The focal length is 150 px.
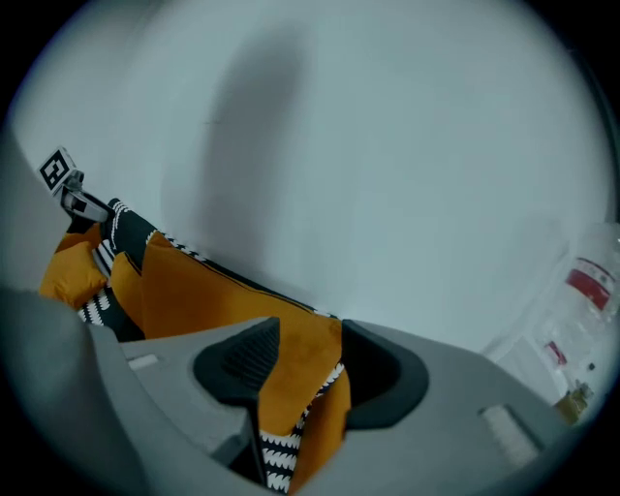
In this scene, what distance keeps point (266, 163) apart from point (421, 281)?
419mm

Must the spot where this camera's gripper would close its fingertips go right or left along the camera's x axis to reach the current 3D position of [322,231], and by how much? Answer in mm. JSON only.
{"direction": "right", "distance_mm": 28}

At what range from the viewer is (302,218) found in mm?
288

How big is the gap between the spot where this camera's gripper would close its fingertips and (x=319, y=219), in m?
0.207

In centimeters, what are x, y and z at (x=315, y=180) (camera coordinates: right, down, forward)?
(0.7, -12.3, 25.6)

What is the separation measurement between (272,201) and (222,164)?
157 mm

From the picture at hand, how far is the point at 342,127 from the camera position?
0.211 metres

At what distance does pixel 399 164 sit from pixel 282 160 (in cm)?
21.5

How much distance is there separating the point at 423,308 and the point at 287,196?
42.5 cm

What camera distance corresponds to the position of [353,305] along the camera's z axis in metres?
0.341

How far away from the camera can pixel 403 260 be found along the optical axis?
0.274 meters

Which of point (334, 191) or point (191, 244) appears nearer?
point (334, 191)

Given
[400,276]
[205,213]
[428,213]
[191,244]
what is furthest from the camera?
[191,244]

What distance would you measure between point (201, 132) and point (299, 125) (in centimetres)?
26.5

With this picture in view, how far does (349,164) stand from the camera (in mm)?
233

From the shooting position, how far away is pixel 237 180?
0.286 metres

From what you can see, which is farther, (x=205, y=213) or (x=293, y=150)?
(x=205, y=213)

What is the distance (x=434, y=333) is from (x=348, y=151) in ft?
1.774

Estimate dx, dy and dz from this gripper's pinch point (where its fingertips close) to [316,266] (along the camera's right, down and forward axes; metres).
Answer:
(0.017, -0.008, 0.216)

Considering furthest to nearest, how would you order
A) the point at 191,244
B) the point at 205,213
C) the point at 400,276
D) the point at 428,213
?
the point at 191,244 → the point at 205,213 → the point at 400,276 → the point at 428,213

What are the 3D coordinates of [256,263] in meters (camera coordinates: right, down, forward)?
(-0.140, 0.041, 0.355)

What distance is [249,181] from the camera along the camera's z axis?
282mm

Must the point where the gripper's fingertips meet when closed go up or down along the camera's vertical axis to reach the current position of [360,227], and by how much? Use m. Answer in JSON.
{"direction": "up", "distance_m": 0.091}

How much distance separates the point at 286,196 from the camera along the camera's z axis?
0.913ft

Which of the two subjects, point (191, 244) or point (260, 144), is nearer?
point (260, 144)

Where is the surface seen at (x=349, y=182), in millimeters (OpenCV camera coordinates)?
(68, -116, 245)

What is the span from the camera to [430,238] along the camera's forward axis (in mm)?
246
